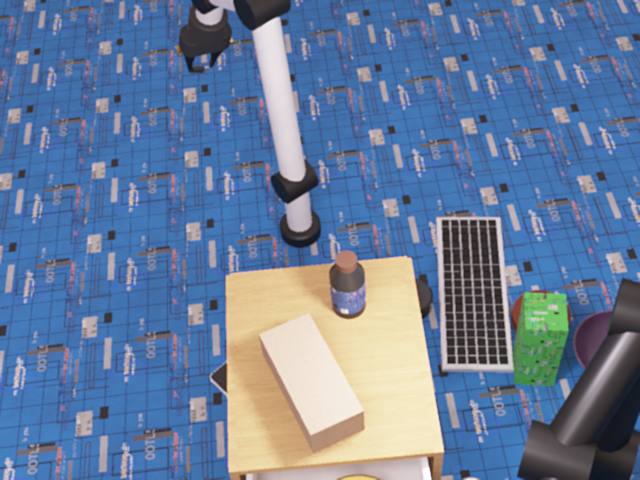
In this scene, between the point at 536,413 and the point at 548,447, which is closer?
the point at 548,447

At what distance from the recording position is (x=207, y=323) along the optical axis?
5.975ft

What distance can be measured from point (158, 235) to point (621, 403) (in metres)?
1.023

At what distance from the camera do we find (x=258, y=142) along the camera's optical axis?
6.932ft

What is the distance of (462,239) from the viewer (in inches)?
74.30

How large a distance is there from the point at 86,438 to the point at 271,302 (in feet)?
1.742

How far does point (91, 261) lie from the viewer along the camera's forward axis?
1933 mm

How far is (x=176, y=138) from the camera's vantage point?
2137 millimetres

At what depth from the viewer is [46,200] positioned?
204.5cm

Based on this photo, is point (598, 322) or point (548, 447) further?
point (598, 322)

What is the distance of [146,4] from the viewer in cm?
244.6

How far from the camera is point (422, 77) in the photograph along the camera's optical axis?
2211 millimetres

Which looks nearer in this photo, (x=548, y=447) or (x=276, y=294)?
(x=548, y=447)

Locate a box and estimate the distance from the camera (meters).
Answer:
(312, 383), 1.235 meters

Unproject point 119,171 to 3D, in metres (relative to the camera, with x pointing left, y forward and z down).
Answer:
(0.447, 2.084, -0.153)

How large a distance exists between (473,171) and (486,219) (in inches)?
5.78

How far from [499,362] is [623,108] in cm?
74.6

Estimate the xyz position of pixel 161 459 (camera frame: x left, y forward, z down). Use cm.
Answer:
(28.0, 165.1, 38.8)
